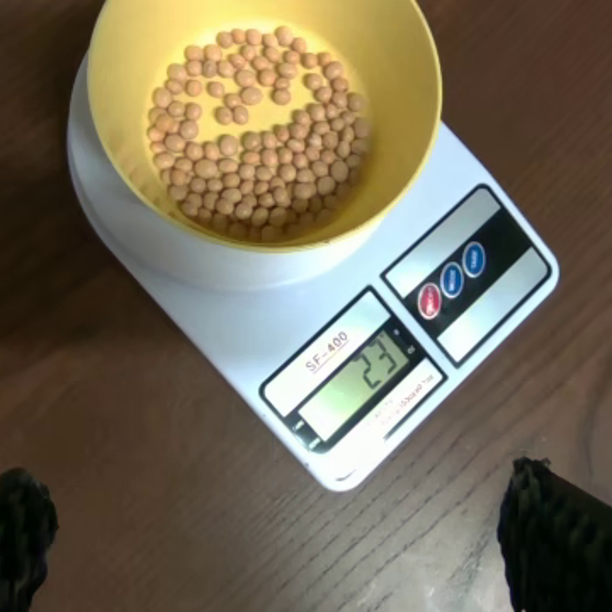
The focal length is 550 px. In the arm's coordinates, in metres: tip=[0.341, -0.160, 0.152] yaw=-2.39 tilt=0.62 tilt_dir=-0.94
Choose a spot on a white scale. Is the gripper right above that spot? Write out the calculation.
White scale: at (345, 347)
Spot straight below the gripper: (244, 435)
Gap right in the picture ≈ 0.043 m
Gap up in the picture ≈ 0.040 m
Picture right, in the arm's axes = (cos(yaw), sin(yaw)) = (cos(-2.39), sin(-2.39)) = (-0.731, -0.683)
Picture up, in the arm's axes = (-sin(yaw), cos(yaw)) = (0.683, -0.731)
Move = gap right * picture right + gap up * picture up = 0.043 * (-0.731, -0.683) + 0.040 * (0.683, -0.731) = (-0.004, -0.059) m
Goal = tip + move = (0.341, -0.160) + (-0.004, -0.059) = (0.337, -0.219) m
Distance to move = sqrt((-0.004)^2 + (-0.059)^2) = 0.059 m
Lined up (within 0.02 m)? 0.059 >= 0.02, so no
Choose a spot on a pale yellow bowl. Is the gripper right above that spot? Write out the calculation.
Pale yellow bowl: at (371, 33)
Spot straight below the gripper: (244, 435)
Gap right in the picture ≈ 0.043 m
Gap up in the picture ≈ 0.157 m
Picture right, in the arm's axes = (cos(yaw), sin(yaw)) = (cos(-2.39), sin(-2.39)) = (-0.731, -0.683)
Picture up, in the arm's axes = (-sin(yaw), cos(yaw)) = (0.683, -0.731)
Move = gap right * picture right + gap up * picture up = 0.043 * (-0.731, -0.683) + 0.157 * (0.683, -0.731) = (0.076, -0.144) m
Goal = tip + move = (0.341, -0.160) + (0.076, -0.144) = (0.417, -0.304) m
Distance to move = sqrt(0.076^2 + (-0.144)^2) = 0.163 m
Lined up (within 0.02 m)? 0.163 >= 0.02, so no
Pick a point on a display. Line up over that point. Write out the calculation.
Display: at (379, 362)
Spot straight below the gripper: (244, 435)
Gap right in the picture ≈ 0.058 m
Gap up in the picture ≈ 0.033 m
Picture right, in the arm's axes = (cos(yaw), sin(yaw)) = (cos(-2.39), sin(-2.39)) = (-0.731, -0.683)
Picture up, in the arm's axes = (-sin(yaw), cos(yaw)) = (0.683, -0.731)
Move = gap right * picture right + gap up * picture up = 0.058 * (-0.731, -0.683) + 0.033 * (0.683, -0.731) = (-0.020, -0.064) m
Goal = tip + move = (0.341, -0.160) + (-0.020, -0.064) = (0.321, -0.224) m
Distance to move = sqrt((-0.020)^2 + (-0.064)^2) = 0.067 m
Lined up to begin with (within 0.02 m)? 0.067 >= 0.02, so no
